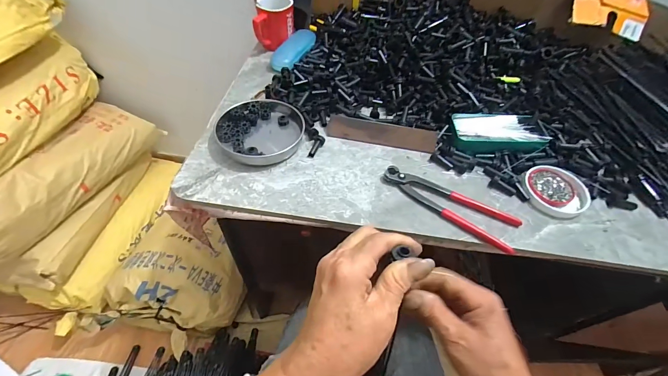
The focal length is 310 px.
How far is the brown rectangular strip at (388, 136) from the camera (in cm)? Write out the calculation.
Edge pixels: (327, 124), (436, 143)
Actual span ≈ 18.4 cm
Span in pixels = √((436 − 327)² + (143 − 124)²) = 111 px
Depth = focal length × actual span ÷ span in pixels = 310 × 18.4 ÷ 111 = 51.4 cm
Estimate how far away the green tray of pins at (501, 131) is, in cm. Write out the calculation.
Edge pixels: (452, 137), (552, 137)
Actual span ≈ 16.6 cm
Span in pixels = 552 − 452 = 100 px
Depth = focal length × actual span ÷ span in pixels = 310 × 16.6 ÷ 100 = 51.5 cm
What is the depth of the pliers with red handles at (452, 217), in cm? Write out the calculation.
Edge pixels: (391, 166), (514, 226)
Actual span ≈ 19.6 cm
Span in pixels = √((514 − 391)² + (226 − 166)²) = 137 px
Depth = focal length × actual span ÷ span in pixels = 310 × 19.6 ÷ 137 = 44.4 cm
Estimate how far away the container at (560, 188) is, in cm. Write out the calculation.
Edge pixels: (522, 175), (589, 205)
Actual span ≈ 11.0 cm
Span in pixels = √((589 − 522)² + (205 − 175)²) = 73 px
Depth = focal length × actual span ÷ span in pixels = 310 × 11.0 ÷ 73 = 46.7 cm
